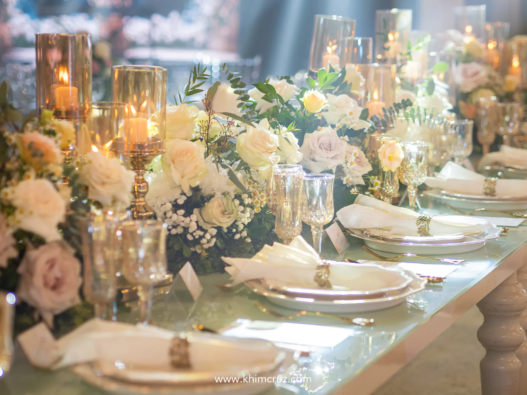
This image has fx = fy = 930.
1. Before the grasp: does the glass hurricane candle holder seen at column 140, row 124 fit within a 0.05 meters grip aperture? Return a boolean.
false
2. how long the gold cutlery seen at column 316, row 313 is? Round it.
0.2 meters
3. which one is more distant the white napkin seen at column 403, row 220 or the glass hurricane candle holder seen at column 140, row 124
the white napkin
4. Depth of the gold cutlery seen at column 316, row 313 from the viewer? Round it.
1.6 meters
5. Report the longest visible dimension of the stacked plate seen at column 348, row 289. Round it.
0.3 meters
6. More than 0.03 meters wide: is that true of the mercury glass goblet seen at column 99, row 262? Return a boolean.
true
